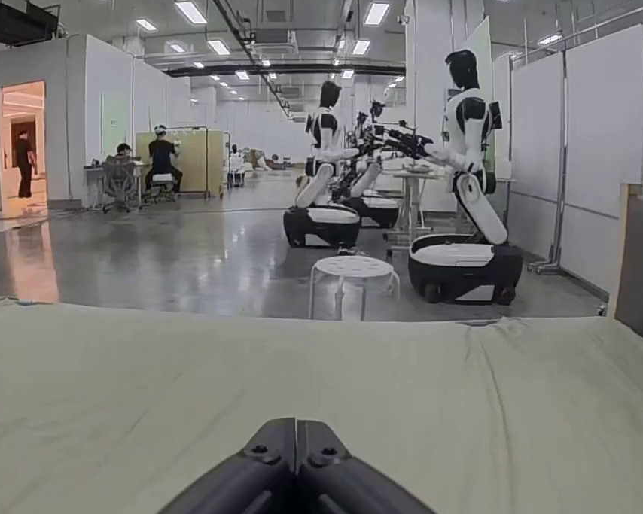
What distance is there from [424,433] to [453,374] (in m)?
0.22

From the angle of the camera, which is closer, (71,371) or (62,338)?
(71,371)

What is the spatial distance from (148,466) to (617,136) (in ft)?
10.02

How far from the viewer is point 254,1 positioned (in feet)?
26.17

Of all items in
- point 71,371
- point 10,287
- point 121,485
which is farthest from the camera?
point 10,287

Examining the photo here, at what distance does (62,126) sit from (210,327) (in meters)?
7.24

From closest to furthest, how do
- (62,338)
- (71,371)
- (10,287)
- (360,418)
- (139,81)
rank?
(360,418), (71,371), (62,338), (10,287), (139,81)

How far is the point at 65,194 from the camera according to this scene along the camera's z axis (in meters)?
6.65

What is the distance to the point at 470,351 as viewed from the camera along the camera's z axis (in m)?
0.91

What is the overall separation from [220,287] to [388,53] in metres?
7.09

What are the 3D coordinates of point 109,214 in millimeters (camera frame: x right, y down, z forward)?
(-3435, -689, 6383)

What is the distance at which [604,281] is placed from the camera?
101.74 inches

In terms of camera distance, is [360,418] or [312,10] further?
[312,10]

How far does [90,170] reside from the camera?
6.57 meters

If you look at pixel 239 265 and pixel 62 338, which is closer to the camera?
pixel 62 338

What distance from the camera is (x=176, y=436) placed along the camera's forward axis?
0.58m

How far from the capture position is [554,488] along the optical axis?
0.47 metres

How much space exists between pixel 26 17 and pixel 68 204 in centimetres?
335.4

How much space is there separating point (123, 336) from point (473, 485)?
79.7 centimetres

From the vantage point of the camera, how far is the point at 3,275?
2.98 meters

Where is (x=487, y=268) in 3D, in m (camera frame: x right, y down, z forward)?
(0.996, 0.071, 2.458)

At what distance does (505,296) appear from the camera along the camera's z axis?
2543 mm

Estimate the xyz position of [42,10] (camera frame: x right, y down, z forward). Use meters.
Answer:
(-4.654, -4.166, 5.409)
